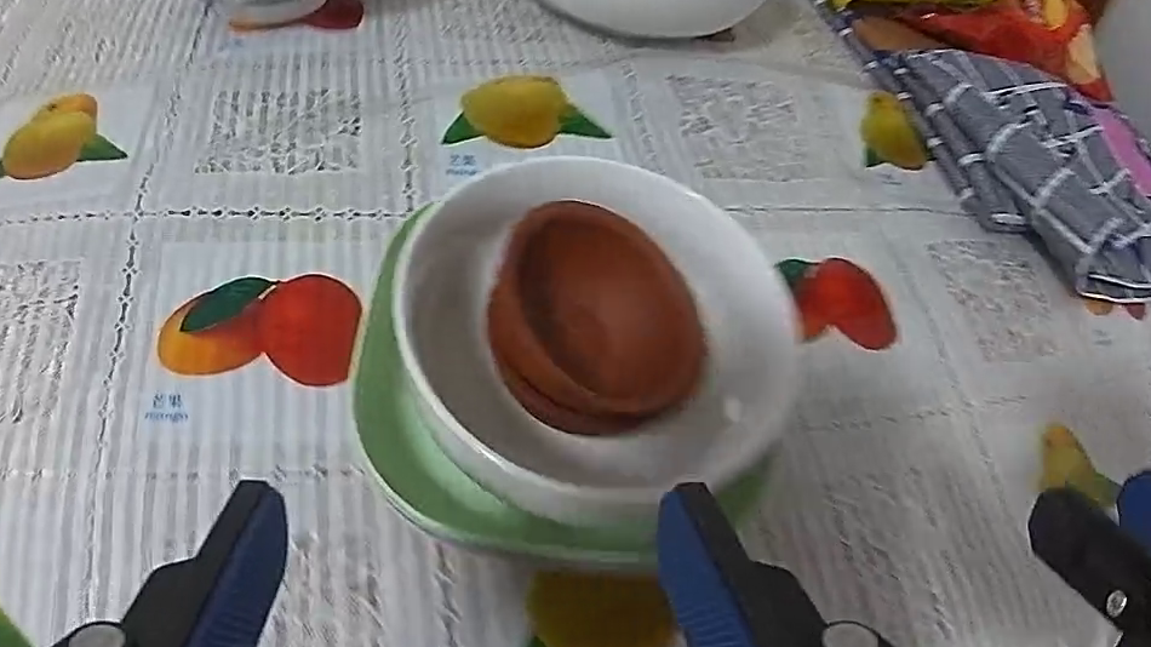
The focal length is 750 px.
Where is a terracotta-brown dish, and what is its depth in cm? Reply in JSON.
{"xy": [594, 320], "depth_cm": 24.2}
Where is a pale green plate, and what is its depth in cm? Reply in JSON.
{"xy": [433, 494], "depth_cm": 21.1}
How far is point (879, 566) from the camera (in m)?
0.246
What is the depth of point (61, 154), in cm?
34.0
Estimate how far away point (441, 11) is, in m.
0.437
